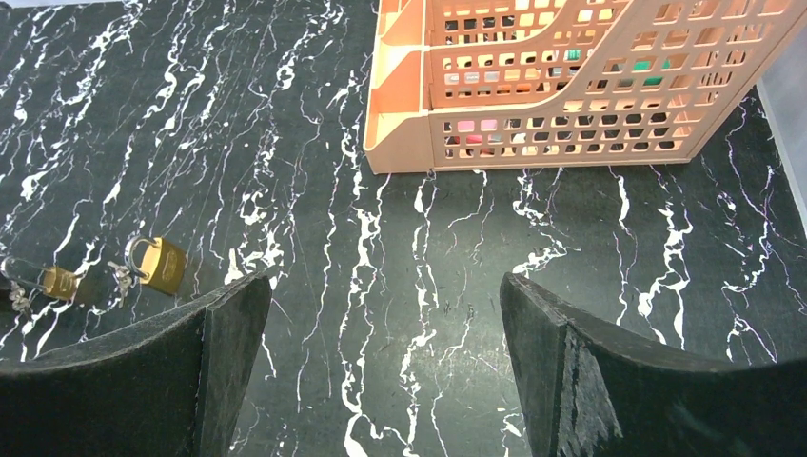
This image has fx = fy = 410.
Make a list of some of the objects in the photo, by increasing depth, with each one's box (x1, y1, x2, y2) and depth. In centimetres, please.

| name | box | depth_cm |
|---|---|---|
| brass padlock | [125, 236, 187, 295] | 40.0 |
| brass padlock | [0, 257, 79, 301] | 41.7 |
| orange plastic basket | [364, 0, 807, 173] | 43.6 |

